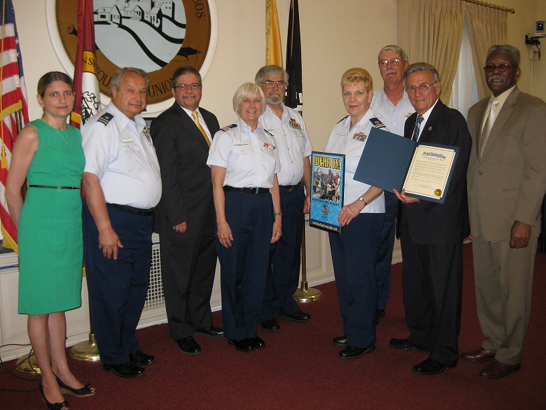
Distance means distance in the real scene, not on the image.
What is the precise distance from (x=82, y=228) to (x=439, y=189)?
6.35ft

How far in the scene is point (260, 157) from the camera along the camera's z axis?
9.53 ft

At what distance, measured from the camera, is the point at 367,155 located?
8.62ft

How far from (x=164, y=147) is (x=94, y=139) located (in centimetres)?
54

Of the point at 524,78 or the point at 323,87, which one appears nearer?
the point at 323,87

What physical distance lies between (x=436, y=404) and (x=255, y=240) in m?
1.36

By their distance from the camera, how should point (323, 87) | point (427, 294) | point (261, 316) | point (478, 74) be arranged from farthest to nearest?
point (478, 74)
point (323, 87)
point (261, 316)
point (427, 294)

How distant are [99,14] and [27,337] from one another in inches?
88.2

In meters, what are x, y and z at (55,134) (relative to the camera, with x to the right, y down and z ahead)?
(-1.07, -0.34, 2.30)

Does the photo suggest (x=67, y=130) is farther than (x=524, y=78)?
No

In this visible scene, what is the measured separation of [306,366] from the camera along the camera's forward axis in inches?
111

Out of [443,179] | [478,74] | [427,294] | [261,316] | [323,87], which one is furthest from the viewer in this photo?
[478,74]

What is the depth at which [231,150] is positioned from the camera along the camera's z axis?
9.31 ft

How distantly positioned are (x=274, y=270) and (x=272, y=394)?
1.10 m

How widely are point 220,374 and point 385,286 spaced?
155 centimetres

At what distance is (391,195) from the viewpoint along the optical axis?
11.4 feet

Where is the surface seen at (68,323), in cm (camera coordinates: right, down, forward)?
(-142, 82, 325)

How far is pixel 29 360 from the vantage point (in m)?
2.85

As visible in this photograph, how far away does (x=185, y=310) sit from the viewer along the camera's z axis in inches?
123

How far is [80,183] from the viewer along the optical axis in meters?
2.43

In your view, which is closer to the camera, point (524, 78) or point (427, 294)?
point (427, 294)

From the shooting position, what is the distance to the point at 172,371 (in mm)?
2775

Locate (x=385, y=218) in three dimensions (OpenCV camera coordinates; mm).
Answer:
(843, 103, 3518)
